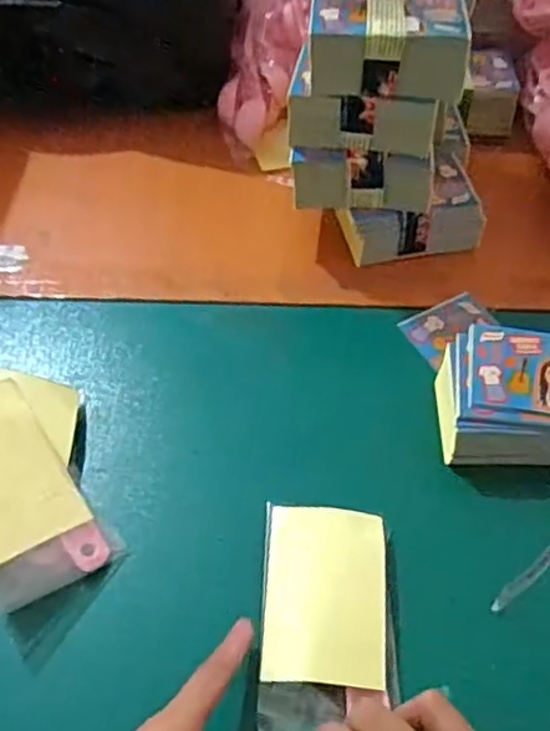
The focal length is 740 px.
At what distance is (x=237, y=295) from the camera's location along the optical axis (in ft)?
1.669

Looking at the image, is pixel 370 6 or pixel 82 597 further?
pixel 370 6

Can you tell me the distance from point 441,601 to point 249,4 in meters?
0.453

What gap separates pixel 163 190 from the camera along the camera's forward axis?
1.855 ft

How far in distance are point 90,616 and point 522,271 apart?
0.371 metres

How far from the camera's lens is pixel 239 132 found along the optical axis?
1.932 ft

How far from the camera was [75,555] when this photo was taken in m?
0.382

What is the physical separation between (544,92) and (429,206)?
0.169 meters

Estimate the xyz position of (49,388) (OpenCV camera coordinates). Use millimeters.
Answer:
(-132, 14, 435)

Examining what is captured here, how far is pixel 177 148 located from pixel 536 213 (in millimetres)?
302

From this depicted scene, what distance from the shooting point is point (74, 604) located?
37.6 centimetres

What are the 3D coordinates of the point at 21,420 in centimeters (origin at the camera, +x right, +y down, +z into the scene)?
(-13.7, 3.0, 40.2)

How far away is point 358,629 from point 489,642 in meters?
0.068

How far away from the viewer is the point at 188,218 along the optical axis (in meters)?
0.555

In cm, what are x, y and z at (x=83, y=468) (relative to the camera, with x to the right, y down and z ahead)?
(-10.9, 5.9, 42.2)

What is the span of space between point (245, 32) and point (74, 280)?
23.7 cm

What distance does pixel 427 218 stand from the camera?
507mm

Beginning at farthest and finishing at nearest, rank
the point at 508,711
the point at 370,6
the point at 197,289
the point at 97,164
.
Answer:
the point at 97,164, the point at 197,289, the point at 370,6, the point at 508,711

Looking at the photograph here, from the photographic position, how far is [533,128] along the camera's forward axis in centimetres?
57.1

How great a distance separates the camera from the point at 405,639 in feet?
1.200

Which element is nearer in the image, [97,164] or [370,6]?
[370,6]

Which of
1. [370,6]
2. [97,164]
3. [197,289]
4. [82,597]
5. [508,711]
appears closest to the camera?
[508,711]
